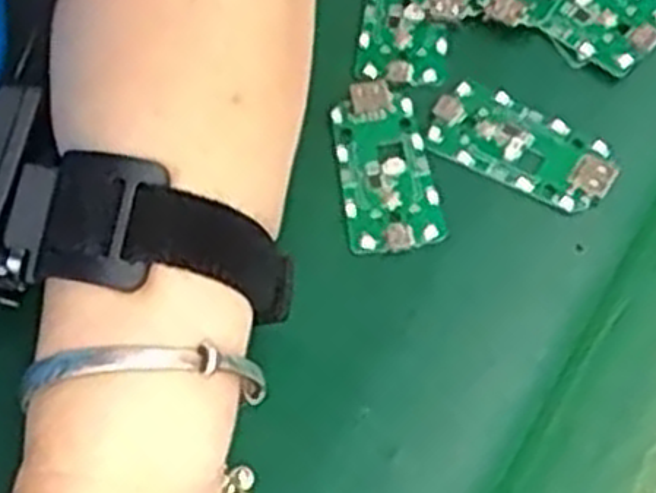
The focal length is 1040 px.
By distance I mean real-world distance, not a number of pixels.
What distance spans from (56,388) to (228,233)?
6.1 centimetres

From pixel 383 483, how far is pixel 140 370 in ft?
0.325

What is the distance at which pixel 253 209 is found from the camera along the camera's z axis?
11.11 inches

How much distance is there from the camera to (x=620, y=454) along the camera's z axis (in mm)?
336

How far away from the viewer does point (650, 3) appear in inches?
15.19

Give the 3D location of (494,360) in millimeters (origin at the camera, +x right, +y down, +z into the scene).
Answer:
(54, 37, 342)

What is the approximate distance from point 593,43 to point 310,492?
7.50 inches

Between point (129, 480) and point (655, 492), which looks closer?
point (129, 480)

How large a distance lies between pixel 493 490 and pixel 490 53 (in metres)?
0.159

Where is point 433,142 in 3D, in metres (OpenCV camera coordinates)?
(0.037, -0.036, 0.372)

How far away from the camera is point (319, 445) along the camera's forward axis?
0.324m

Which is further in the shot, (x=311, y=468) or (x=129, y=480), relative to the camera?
(x=311, y=468)

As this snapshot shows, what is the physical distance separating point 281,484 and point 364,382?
0.042 metres

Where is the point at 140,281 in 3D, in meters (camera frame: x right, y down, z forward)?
(-0.048, 0.009, 0.266)

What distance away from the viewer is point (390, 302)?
34.6 cm

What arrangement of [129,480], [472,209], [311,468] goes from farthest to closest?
1. [472,209]
2. [311,468]
3. [129,480]

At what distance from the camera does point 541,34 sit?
15.42 inches

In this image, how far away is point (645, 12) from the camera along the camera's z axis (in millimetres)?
385

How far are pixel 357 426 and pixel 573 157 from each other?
0.122 meters

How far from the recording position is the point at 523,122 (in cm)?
37.5

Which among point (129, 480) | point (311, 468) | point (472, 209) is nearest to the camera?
point (129, 480)

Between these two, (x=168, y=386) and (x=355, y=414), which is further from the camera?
(x=355, y=414)

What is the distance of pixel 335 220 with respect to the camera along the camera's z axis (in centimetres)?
36.1
